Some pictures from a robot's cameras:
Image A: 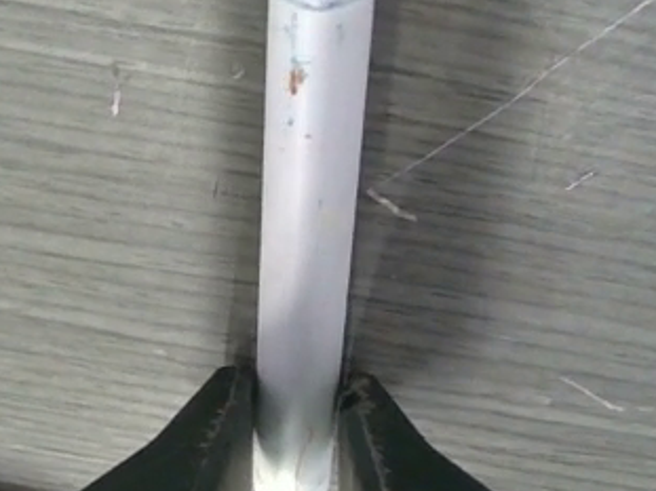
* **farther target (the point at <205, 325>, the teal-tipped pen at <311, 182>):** the point at <205, 325>
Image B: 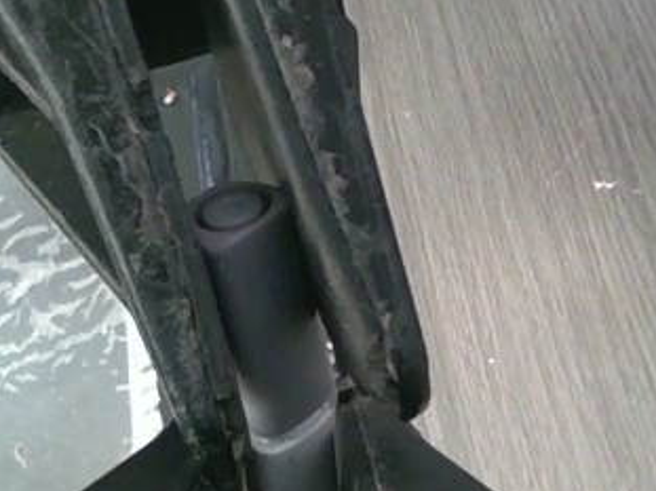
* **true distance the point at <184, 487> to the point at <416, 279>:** 27 cm
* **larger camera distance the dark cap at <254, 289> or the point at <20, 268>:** the point at <20, 268>
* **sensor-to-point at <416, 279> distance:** 35 cm
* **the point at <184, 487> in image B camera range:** 9 cm
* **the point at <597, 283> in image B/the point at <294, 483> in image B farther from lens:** the point at <597, 283> in image B
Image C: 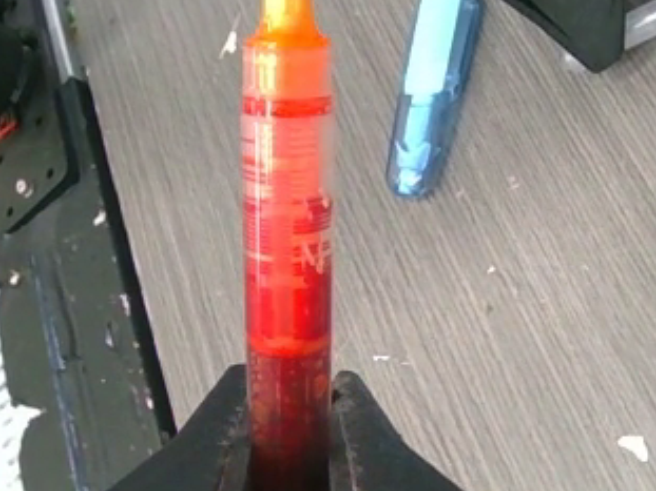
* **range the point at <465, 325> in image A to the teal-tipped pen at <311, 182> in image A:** 4 cm
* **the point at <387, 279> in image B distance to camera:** 9 cm
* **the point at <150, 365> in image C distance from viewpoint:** 45 cm
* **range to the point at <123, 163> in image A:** 13 cm
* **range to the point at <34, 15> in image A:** 12 cm
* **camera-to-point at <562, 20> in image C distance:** 31 cm
